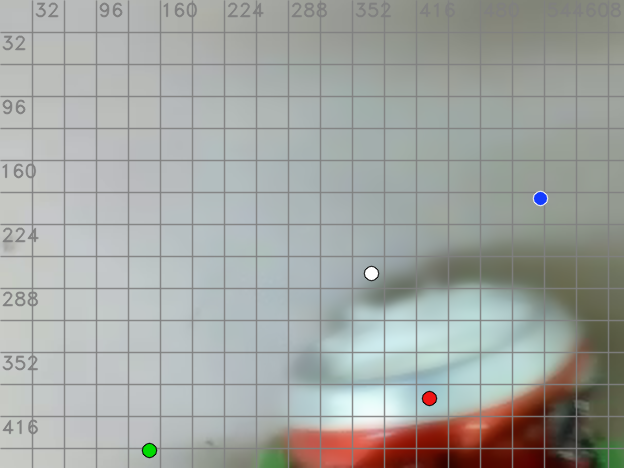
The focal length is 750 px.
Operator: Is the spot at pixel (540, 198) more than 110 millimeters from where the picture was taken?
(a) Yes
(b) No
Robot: (a) Yes
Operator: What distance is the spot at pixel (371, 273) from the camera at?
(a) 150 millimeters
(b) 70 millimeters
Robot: (a) 150 millimeters
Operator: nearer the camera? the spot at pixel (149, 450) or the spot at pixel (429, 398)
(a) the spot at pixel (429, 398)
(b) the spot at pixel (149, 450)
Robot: (a) the spot at pixel (429, 398)
